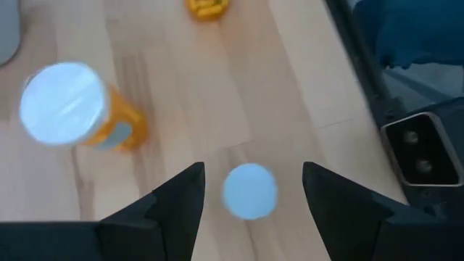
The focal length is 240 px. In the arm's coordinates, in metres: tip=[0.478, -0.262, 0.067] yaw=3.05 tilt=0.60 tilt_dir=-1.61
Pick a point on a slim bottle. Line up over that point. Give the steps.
Slim bottle: pixel (249, 190)
Going straight down, the gripper lands at: (255, 174)
Error right in the image ≈ -0.003 m
Error up in the image ≈ -0.007 m
Image right, in the arm's axes = (cos(yaw), sin(yaw)) = (cos(3.05), sin(3.05)) = (-0.996, 0.091)
Image up, in the arm's axes = (-sin(yaw), cos(yaw)) = (-0.091, -0.996)
Move = error right × image right + error up × image up = -0.003 × (-0.996, 0.091) + (-0.007) × (-0.091, -0.996) = (0.004, 0.007) m
New position = tip + move = (0.478, -0.262) + (0.004, 0.007) = (0.482, -0.255) m
Length of the move = √(0.004² + 0.007²) = 0.008 m
Lined up already (within 0.02 m)? 0.008 < 0.02, so yes
